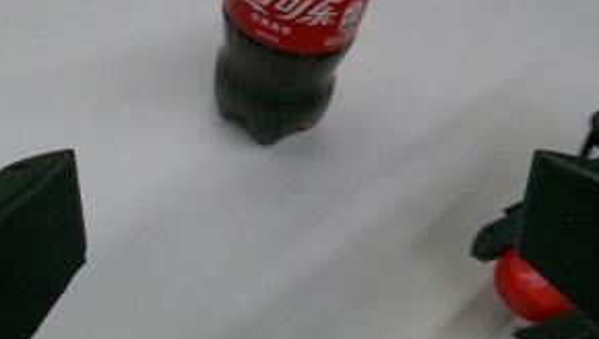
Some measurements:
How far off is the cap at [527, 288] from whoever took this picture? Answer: approx. 17.2 centimetres
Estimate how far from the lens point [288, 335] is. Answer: approx. 17.8 centimetres
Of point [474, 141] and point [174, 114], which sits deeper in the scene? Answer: point [474, 141]
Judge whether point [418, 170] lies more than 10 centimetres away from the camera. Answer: yep
